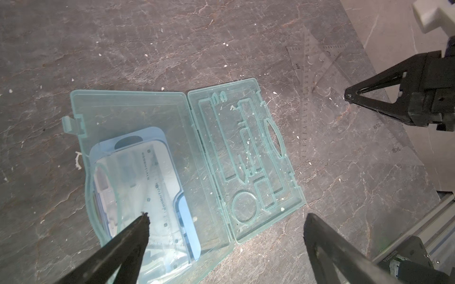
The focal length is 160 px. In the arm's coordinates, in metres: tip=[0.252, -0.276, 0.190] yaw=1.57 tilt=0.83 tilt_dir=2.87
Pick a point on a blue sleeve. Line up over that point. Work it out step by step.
Blue sleeve: at (187, 221)
Spot straight below the gripper: (196, 205)
Error right in the image: about -0.014 m
Error up in the image: about -0.020 m
Image right, in the arm's axes = (cos(yaw), sin(yaw)) = (cos(1.57), sin(1.57)) = (0.001, 1.000)
Image up, in the arm's axes = (-sin(yaw), cos(yaw)) = (-1.000, 0.001)
Move = error right * image right + error up * image up = -0.014 * (0.001, 1.000) + (-0.020) * (-1.000, 0.001) = (0.020, -0.014) m
Target = tip + move = (0.252, -0.276) + (0.020, -0.014) = (0.272, -0.290) m
Distance to move = sqrt(0.020^2 + (-0.014)^2) = 0.024 m
Already lined up (within 0.02 m)? 0.024 >= 0.02, so no
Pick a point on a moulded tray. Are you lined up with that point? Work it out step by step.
Moulded tray: at (246, 148)
Spot straight below the gripper: (196, 205)
Error right in the image: about 0.089 m
Error up in the image: about 0.094 m
Image right, in the arm's axes = (cos(yaw), sin(yaw)) = (cos(1.57), sin(1.57)) = (0.001, 1.000)
Image up, in the arm's axes = (-sin(yaw), cos(yaw)) = (-1.000, 0.001)
Move = error right * image right + error up * image up = 0.089 * (0.001, 1.000) + 0.094 * (-1.000, 0.001) = (-0.094, 0.089) m
Target = tip + move = (0.252, -0.276) + (-0.094, 0.089) = (0.158, -0.187) m
Distance to move = sqrt((-0.094)^2 + 0.089^2) = 0.129 m
Lined up (within 0.02 m)? 0.129 >= 0.02, so no
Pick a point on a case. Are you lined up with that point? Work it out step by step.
Case: at (128, 110)
Spot straight below the gripper: (196, 205)
Error right in the image: about -0.120 m
Error up in the image: about 0.140 m
Image right, in the arm's axes = (cos(yaw), sin(yaw)) = (cos(1.57), sin(1.57)) = (0.001, 1.000)
Image up, in the arm's axes = (-sin(yaw), cos(yaw)) = (-1.000, 0.001)
Move = error right * image right + error up * image up = -0.120 * (0.001, 1.000) + 0.140 * (-1.000, 0.001) = (-0.140, -0.120) m
Target = tip + move = (0.252, -0.276) + (-0.140, -0.120) = (0.112, -0.396) m
Distance to move = sqrt((-0.140)^2 + (-0.120)^2) = 0.184 m
Lined up (within 0.02 m)? 0.184 >= 0.02, so no
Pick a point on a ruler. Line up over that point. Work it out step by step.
Ruler: at (317, 73)
Spot straight below the gripper: (196, 205)
Error right in the image: about 0.294 m
Error up in the image: about 0.290 m
Image right, in the arm's axes = (cos(yaw), sin(yaw)) = (cos(1.57), sin(1.57)) = (0.001, 1.000)
Image up, in the arm's axes = (-sin(yaw), cos(yaw)) = (-1.000, 0.001)
Move = error right * image right + error up * image up = 0.294 * (0.001, 1.000) + 0.290 * (-1.000, 0.001) = (-0.290, 0.294) m
Target = tip + move = (0.252, -0.276) + (-0.290, 0.294) = (-0.038, 0.018) m
Distance to move = sqrt((-0.290)^2 + 0.294^2) = 0.413 m
Already lined up (within 0.02 m)? 0.413 >= 0.02, so no
